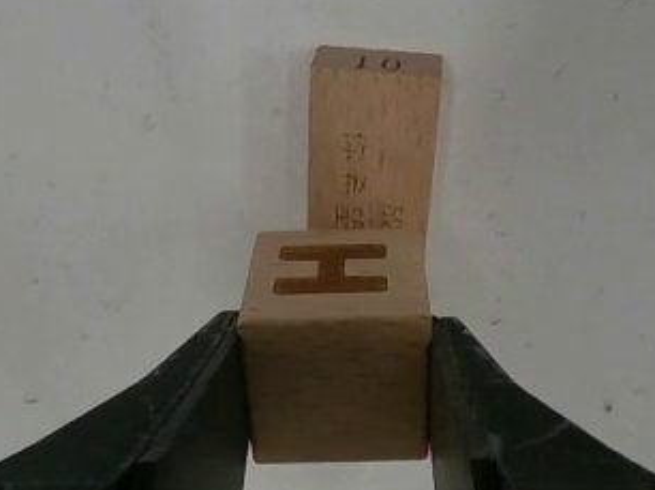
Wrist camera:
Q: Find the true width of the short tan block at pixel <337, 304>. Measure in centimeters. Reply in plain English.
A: Just about 2.9 cm.
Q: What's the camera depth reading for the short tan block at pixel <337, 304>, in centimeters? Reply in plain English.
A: About 13.3 cm.
